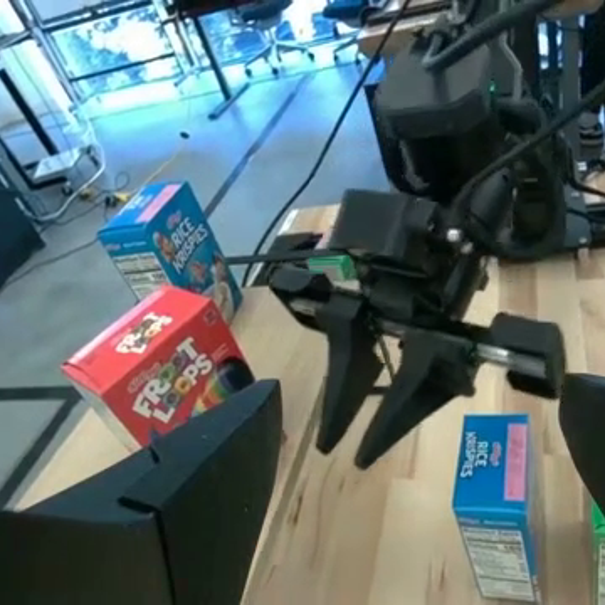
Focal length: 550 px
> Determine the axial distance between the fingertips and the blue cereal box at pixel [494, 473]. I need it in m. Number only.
0.190
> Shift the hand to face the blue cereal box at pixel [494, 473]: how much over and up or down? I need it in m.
right by 0.069 / down by 0.159
